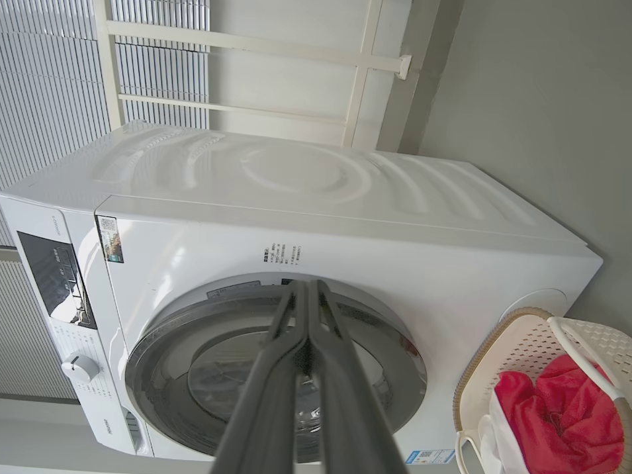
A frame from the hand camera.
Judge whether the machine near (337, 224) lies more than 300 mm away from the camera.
Yes

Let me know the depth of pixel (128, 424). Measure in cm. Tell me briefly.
The estimated depth of pixel (128, 424) from the camera is 55.8 cm.

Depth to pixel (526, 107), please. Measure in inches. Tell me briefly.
Pixel (526, 107) is at a depth of 26.8 in.

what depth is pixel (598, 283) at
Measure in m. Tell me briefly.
Pixel (598, 283) has a depth from the camera of 0.491 m.

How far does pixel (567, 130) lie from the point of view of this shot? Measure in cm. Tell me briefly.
The depth of pixel (567, 130) is 57.9 cm.

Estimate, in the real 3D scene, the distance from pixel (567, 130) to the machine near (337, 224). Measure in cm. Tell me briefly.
Measured point to point, pixel (567, 130) and the machine near (337, 224) are 44.9 cm apart.

